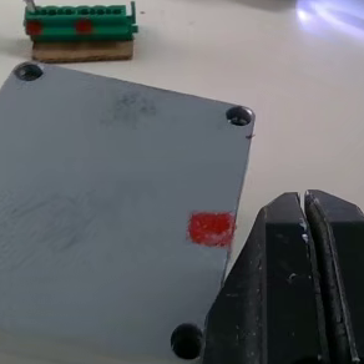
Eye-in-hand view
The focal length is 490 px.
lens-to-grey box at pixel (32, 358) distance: 11.7 centimetres
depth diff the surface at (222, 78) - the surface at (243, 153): 9.2 centimetres
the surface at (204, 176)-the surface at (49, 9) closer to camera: the surface at (204, 176)
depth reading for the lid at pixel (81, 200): 12.4 centimetres
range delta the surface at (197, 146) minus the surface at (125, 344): 3.4 centimetres
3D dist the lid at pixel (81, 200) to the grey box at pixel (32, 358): 3.7 centimetres
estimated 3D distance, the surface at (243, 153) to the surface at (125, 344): 5.9 centimetres
